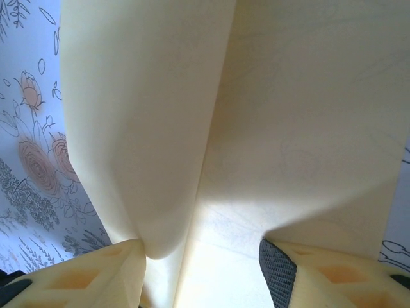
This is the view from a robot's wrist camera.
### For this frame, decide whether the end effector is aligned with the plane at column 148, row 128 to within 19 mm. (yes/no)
no

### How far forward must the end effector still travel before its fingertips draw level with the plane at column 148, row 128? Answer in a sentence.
I'd say 11 mm.

